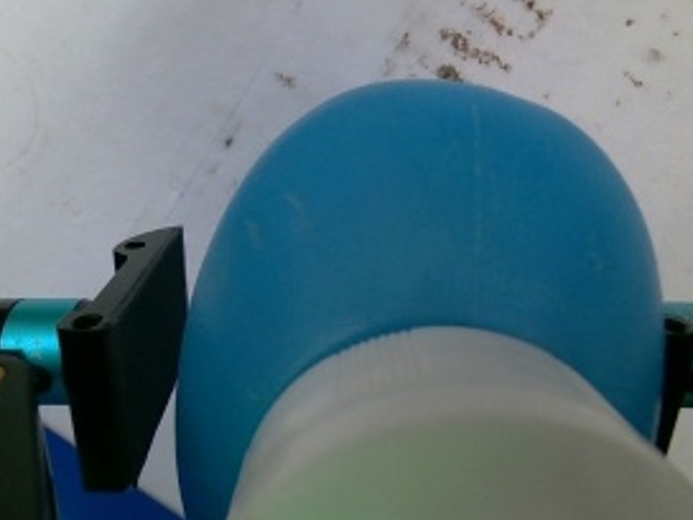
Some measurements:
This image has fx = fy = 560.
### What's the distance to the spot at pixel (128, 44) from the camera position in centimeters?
20.1

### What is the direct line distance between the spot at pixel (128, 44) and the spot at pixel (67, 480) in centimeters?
17.8

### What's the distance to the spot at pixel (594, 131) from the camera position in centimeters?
21.2

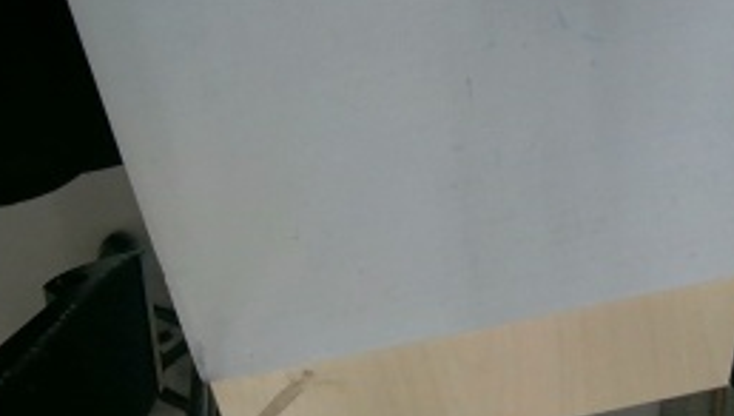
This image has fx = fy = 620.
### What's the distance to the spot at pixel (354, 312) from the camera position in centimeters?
46.4

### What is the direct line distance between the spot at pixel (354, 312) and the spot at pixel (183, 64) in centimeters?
21.1

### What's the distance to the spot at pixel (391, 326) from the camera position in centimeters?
47.0

